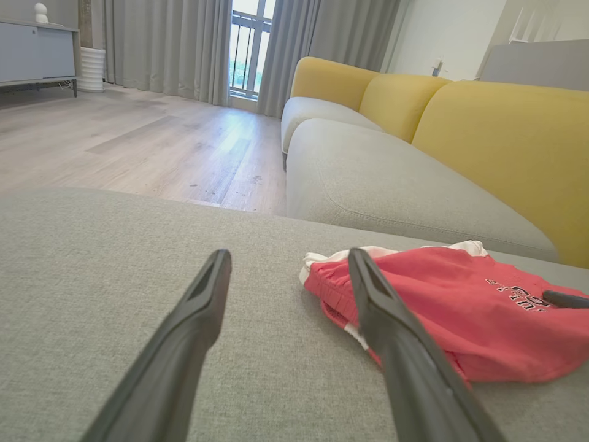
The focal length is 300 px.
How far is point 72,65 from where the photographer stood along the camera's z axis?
2225 mm

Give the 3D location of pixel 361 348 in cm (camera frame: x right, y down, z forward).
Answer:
(4.7, 9.0, 20.9)

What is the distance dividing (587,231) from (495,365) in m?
0.70

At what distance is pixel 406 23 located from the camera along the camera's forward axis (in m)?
2.83

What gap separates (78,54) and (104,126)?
3.178 ft

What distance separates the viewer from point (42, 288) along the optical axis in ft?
0.67

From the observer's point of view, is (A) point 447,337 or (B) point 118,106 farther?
(B) point 118,106

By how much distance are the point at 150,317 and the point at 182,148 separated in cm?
174.2

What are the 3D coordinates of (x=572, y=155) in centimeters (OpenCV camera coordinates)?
(66.9, -15.8, 71.9)

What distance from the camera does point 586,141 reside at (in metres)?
0.69

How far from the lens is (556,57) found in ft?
3.91

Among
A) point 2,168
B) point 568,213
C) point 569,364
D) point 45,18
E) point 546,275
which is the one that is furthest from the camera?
point 45,18

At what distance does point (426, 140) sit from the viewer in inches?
57.10

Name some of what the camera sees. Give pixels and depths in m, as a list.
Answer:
- garment (465,313): 0.200 m

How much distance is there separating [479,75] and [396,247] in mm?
1759

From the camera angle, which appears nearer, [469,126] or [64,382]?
[64,382]

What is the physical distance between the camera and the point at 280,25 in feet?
10.40

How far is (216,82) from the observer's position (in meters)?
3.34
